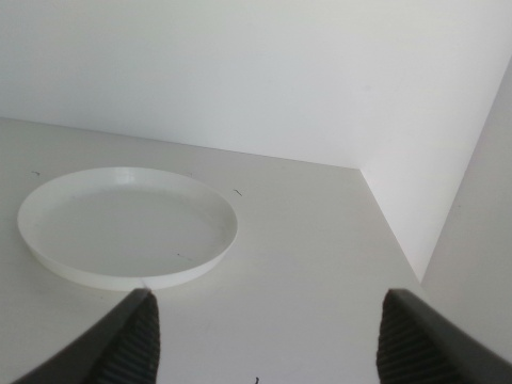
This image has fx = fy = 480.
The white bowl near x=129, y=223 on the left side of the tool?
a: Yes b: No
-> a
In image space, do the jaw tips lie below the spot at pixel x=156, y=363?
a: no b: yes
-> a
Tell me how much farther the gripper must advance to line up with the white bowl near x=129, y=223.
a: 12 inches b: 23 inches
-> a
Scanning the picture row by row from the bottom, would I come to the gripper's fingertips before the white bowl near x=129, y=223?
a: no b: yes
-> b
